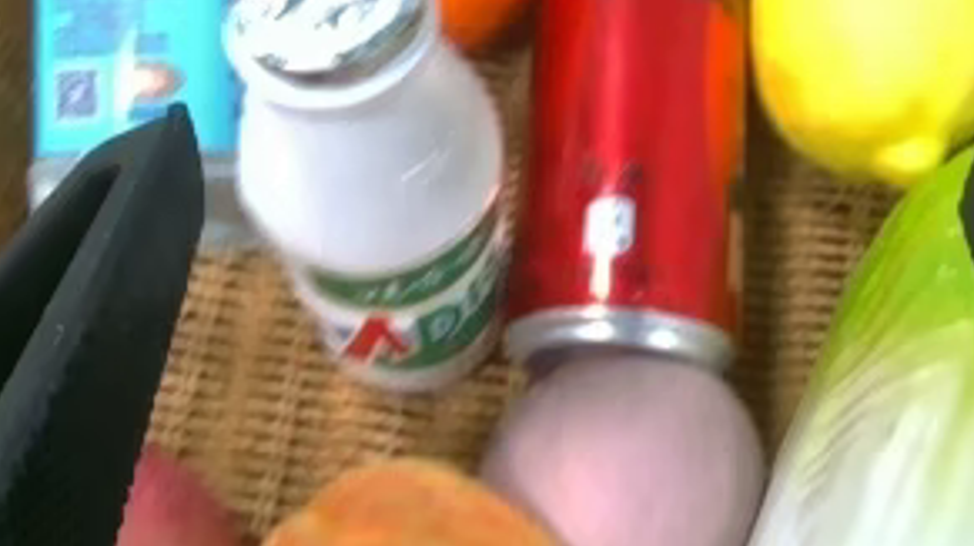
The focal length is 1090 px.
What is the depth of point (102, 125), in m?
0.251
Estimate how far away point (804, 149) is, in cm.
28.4
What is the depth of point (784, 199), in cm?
31.0
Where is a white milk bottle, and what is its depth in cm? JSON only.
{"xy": [369, 125], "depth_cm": 17.5}
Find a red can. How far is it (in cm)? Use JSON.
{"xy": [624, 269], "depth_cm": 24.5}
